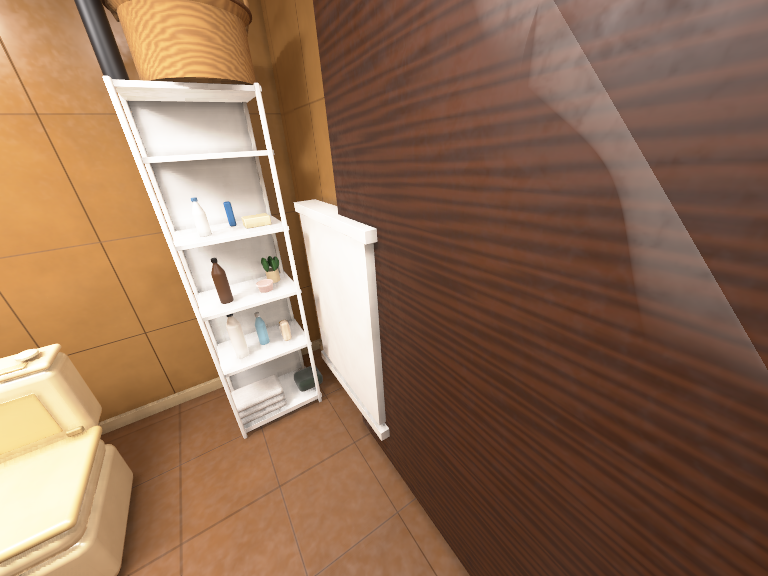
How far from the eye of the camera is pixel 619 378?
501mm

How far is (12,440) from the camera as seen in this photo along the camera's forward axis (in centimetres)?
127.7

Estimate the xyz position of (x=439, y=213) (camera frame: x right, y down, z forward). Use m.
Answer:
(0.144, -0.193, 0.760)

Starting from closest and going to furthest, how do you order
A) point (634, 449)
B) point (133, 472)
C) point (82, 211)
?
point (634, 449)
point (82, 211)
point (133, 472)

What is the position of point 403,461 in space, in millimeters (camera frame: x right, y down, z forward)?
(98, 873, 1478)

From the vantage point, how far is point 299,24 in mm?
1308

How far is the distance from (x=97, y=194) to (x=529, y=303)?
6.831 feet

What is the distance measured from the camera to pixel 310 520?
4.625 ft

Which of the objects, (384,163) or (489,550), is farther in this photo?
(489,550)

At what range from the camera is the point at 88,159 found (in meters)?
1.469

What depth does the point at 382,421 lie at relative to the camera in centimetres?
151.7

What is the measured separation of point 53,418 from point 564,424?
6.655 ft

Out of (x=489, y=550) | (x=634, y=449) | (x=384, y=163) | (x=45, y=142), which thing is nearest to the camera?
(x=634, y=449)

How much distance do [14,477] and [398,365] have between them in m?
1.673

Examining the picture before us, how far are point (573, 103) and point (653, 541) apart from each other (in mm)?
768

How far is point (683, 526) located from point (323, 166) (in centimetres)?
166.1

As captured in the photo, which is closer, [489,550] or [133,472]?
[489,550]

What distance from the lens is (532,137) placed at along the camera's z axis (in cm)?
51.2

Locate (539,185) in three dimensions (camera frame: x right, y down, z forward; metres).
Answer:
(0.278, -0.183, 0.524)

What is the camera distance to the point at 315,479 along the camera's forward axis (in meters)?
1.582

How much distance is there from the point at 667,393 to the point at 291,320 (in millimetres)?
1971

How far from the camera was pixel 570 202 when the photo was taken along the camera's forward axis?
489mm

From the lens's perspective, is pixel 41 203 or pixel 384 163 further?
pixel 41 203
